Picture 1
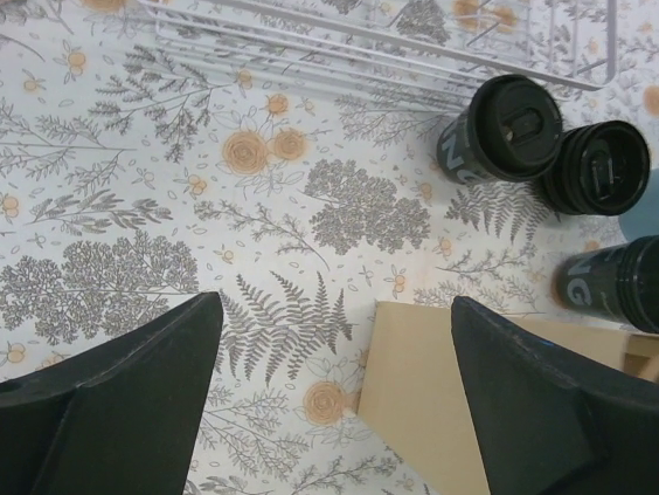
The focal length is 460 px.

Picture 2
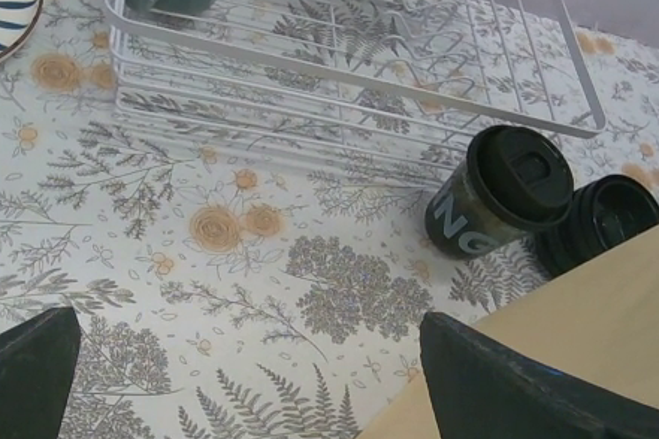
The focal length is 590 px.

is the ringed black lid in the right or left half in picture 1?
right
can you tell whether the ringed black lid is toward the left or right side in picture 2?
right
